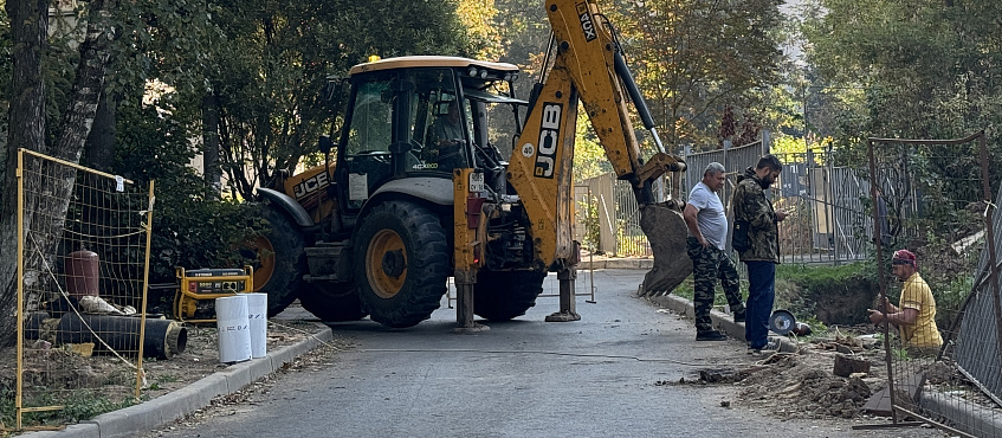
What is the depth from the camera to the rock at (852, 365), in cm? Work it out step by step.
Edge pixels: (833, 364), (870, 369)
Actual size across the line of sight ~ 26.7 cm
Size in the image = sqrt((870 - 833)**2 + (369 - 364)**2) = 37 px
Focal length ~ 1350 px
Distance from the camera = focal length * actual size / size in the image = 1350 * 26.7 / 37 = 974.2 cm
